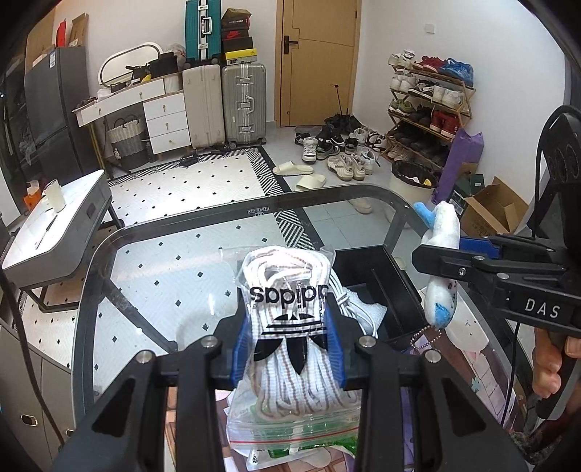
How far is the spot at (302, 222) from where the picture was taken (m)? 1.061 metres
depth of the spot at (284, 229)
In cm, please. 102.3 centimetres
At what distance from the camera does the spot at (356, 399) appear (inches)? 3.6 inches
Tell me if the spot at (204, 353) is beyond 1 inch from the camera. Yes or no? yes
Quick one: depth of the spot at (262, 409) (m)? 0.086 metres
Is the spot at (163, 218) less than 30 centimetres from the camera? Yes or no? no
